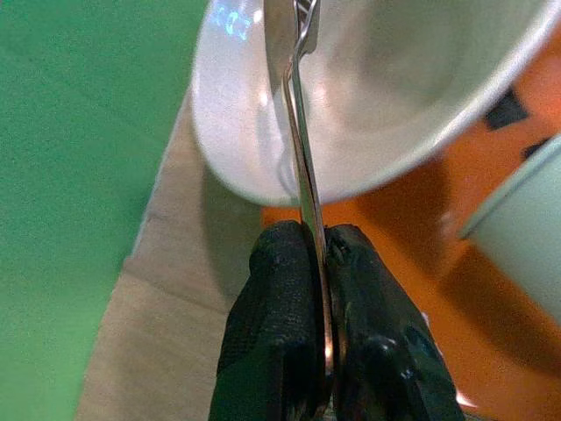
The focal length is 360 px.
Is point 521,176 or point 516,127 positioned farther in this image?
point 516,127

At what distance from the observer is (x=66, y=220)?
18.8 centimetres

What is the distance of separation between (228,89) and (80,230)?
112 millimetres

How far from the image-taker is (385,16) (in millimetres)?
157

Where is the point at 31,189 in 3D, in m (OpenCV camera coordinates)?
(-0.122, -0.011, 0.170)

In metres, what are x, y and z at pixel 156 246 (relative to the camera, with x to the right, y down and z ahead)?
(-0.086, 0.023, 0.239)

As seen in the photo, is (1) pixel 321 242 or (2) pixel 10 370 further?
(2) pixel 10 370

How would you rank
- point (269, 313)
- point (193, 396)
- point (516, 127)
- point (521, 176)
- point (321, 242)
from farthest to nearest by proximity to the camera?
1. point (193, 396)
2. point (516, 127)
3. point (521, 176)
4. point (321, 242)
5. point (269, 313)

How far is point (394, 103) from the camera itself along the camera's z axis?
0.155 metres

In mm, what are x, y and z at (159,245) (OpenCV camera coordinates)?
(-84, 22, 238)

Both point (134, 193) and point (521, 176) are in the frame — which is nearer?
point (521, 176)

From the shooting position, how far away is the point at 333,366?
0.065 meters

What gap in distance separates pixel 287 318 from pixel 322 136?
0.114 metres

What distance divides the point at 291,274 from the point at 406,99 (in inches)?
4.48

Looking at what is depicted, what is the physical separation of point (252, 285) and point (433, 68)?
0.129m

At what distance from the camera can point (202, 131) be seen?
0.573 feet

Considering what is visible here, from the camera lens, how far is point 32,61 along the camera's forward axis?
160 millimetres

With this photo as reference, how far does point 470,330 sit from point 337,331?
0.102 meters

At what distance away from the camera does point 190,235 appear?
232 millimetres

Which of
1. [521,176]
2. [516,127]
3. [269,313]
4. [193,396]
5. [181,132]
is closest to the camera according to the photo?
[269,313]

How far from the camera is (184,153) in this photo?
0.250 m

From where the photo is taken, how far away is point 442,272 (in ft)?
0.492

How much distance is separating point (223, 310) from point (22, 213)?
0.372 ft
